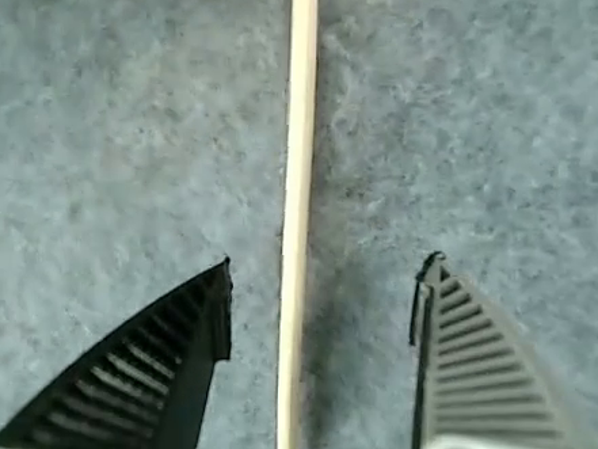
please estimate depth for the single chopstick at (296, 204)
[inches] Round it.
6 in

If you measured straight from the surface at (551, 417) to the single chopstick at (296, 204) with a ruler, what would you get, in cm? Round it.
8 cm

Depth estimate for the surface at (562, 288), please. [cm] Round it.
14 cm

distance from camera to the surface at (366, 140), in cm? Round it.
14 cm

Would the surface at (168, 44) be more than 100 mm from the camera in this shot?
yes

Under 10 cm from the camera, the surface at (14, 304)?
no

